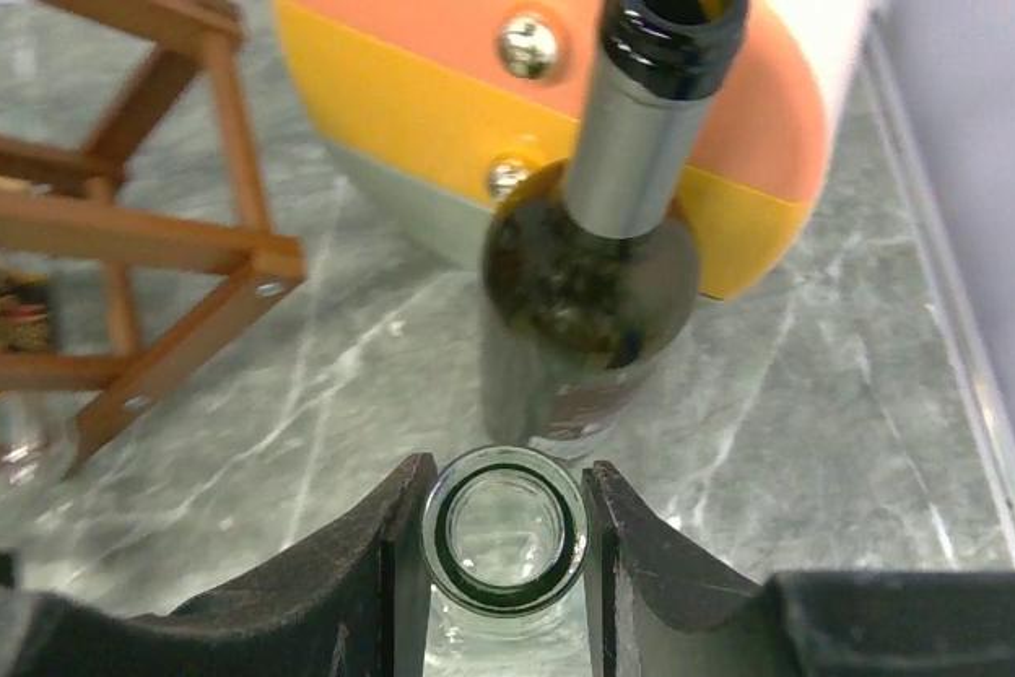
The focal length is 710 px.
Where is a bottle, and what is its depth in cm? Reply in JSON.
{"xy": [588, 256], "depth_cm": 20.2}
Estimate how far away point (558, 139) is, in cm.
26.9
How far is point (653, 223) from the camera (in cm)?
19.2
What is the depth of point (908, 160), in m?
0.494
